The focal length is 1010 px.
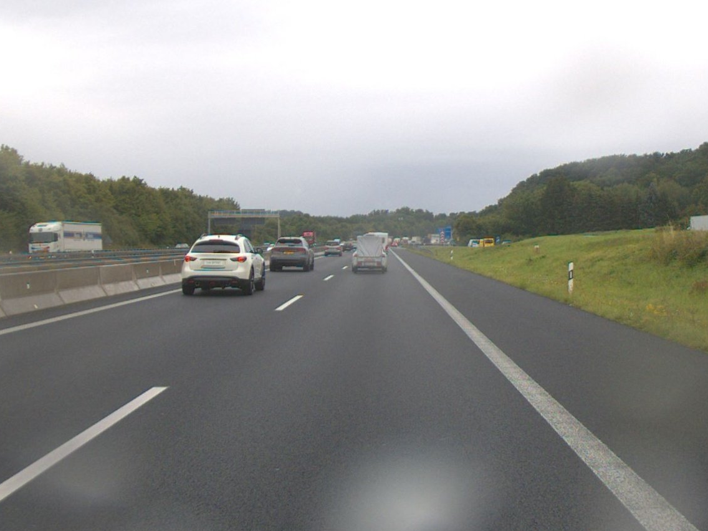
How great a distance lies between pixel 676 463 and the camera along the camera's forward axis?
23.0ft

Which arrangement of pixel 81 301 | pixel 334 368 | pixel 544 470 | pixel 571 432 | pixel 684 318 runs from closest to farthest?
1. pixel 544 470
2. pixel 571 432
3. pixel 334 368
4. pixel 684 318
5. pixel 81 301

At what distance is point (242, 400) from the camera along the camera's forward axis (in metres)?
9.93

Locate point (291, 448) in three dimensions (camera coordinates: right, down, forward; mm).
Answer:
(-468, 1302, 7594)

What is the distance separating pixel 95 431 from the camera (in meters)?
8.25

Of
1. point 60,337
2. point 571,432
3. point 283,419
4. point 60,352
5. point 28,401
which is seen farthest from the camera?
point 60,337

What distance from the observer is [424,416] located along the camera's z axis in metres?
8.99

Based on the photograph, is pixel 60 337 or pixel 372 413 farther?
pixel 60 337

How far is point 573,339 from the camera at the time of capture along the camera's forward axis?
16.1 m

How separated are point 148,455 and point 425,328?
11101 millimetres

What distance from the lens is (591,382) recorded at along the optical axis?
11.1 m

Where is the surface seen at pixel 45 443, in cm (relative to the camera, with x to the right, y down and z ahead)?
(-230, 127, 767)

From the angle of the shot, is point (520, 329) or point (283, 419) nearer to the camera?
point (283, 419)

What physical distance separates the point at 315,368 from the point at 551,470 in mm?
5997

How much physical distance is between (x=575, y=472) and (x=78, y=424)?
420 cm

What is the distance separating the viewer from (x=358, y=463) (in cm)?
704

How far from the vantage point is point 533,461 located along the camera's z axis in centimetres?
715

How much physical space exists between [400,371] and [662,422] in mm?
4106

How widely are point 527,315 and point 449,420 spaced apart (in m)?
12.9

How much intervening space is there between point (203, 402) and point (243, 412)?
0.63 metres

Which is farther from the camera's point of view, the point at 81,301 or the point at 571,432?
the point at 81,301

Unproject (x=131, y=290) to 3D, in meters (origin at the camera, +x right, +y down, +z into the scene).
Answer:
(-6.26, 0.67, 28.67)

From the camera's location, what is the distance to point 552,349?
14.5 meters
